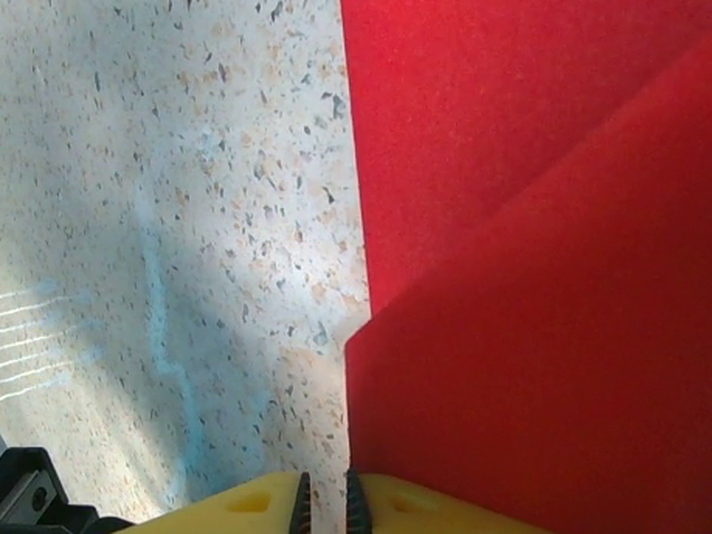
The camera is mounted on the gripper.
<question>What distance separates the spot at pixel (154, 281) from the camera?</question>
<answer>17.4 cm</answer>
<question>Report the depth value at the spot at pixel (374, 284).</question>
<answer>9.4 cm</answer>
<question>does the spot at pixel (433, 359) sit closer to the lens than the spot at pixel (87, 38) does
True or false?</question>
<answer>true</answer>
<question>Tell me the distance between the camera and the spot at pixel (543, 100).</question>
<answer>6.4 cm</answer>
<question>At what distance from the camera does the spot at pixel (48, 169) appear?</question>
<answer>23.0 cm</answer>
